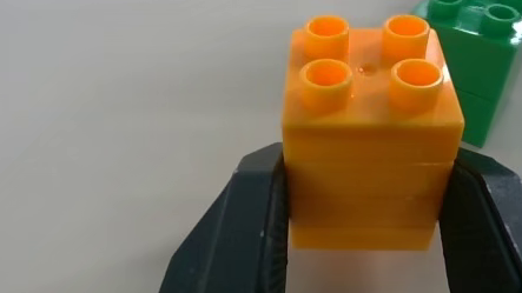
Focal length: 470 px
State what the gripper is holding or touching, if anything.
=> It is holding an orange toy building block between its two fingers.
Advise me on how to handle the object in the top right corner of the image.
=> Grip the green block by its flat opposite sides, keeping clear of the studs on top.
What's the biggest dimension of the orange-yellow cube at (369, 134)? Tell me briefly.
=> I'd put the orange-yellow cube at (369, 134) at 49 millimeters.
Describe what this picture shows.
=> A gripper with two dark fingers holds an orange toy building block with four round studs on top, above a pale surface with part of a green block in the top right corner.
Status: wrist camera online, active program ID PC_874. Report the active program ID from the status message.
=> The active program ID is PC_874.
